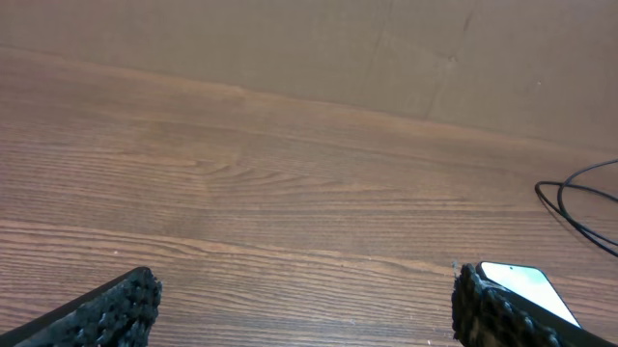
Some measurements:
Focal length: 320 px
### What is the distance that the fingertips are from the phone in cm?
32.9 cm.

